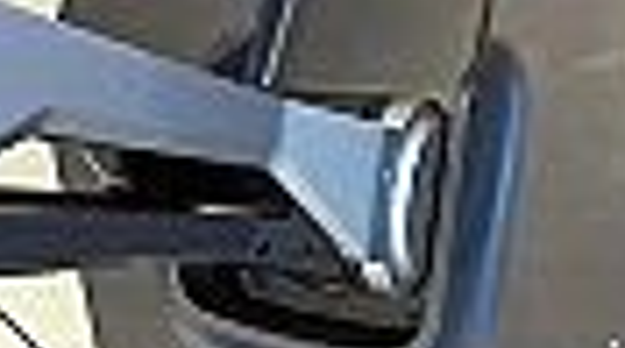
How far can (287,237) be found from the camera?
332 millimetres

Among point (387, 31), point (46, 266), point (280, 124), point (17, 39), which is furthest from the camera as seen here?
point (387, 31)

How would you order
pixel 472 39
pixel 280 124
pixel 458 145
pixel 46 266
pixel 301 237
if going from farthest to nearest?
1. pixel 472 39
2. pixel 458 145
3. pixel 301 237
4. pixel 280 124
5. pixel 46 266

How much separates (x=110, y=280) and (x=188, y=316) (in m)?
0.109

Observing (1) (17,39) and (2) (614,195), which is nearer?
(1) (17,39)

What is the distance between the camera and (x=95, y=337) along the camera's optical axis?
56.1 centimetres

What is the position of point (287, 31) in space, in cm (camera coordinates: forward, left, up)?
(55.4, 1.9, 11.8)

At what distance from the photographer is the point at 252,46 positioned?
1.748 feet

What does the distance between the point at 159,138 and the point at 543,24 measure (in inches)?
10.78

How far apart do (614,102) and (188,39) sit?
0.349m

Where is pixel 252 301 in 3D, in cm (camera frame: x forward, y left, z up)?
(50.6, 4.5, -10.0)

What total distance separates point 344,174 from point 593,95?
0.569ft

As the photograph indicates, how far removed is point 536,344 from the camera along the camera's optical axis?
0.364 meters

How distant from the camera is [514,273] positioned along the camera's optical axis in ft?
1.243

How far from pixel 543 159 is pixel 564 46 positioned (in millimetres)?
76

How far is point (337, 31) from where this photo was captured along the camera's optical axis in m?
0.529

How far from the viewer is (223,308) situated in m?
0.486

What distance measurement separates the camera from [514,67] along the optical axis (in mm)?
408

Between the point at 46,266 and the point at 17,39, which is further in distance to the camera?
the point at 46,266

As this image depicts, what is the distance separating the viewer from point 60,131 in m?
0.214

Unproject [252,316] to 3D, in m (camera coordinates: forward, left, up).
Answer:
(0.478, 0.043, -0.105)

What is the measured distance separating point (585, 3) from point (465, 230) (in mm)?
166

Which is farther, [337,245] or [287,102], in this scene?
[337,245]
